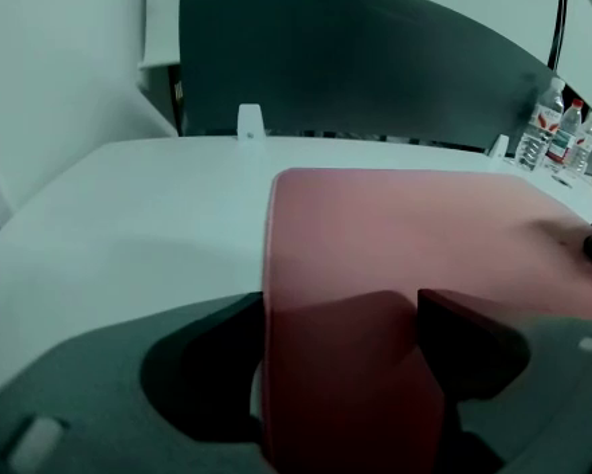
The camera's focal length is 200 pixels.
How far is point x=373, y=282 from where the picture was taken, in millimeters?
108 mm.
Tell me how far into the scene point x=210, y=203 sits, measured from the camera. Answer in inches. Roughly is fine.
8 in.
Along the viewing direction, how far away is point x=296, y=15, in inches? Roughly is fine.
7 in.
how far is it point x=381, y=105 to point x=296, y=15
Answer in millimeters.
194 mm.
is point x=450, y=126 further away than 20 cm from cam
Yep.
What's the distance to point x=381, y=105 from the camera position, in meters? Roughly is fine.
0.27 m.
